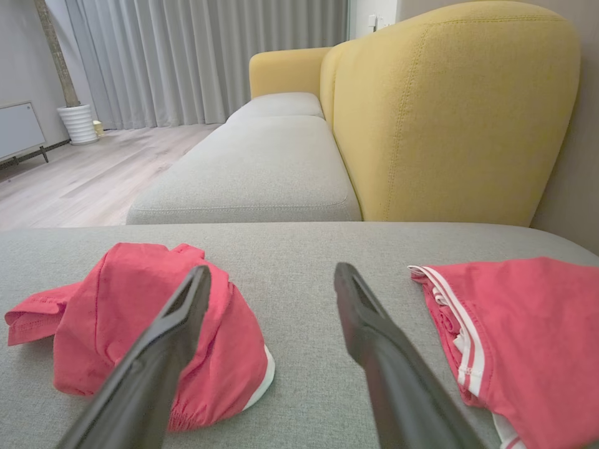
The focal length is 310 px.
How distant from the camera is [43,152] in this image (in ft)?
8.002

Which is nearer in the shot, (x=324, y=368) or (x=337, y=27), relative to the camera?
(x=324, y=368)

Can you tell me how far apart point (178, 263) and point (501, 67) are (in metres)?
0.555

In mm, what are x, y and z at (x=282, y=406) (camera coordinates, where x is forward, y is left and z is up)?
(225, 13, -140)

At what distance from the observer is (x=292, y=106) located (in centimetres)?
197.0

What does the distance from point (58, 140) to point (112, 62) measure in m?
1.163

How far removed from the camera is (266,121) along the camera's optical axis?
4.563ft

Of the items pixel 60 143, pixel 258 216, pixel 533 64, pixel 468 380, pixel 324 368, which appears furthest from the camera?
pixel 60 143

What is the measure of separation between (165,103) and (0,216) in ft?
8.546

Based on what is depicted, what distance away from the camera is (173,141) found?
2932mm

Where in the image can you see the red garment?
(143, 318)

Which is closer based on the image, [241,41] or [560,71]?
[560,71]

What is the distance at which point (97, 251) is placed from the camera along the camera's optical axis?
1.407ft

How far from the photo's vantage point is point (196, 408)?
20.0 cm

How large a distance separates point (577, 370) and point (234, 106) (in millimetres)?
3922

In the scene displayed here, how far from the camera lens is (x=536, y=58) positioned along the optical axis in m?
0.504

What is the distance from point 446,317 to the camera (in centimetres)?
28.6

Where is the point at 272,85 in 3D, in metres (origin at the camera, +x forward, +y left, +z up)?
(2.780, 0.240, 1.217)
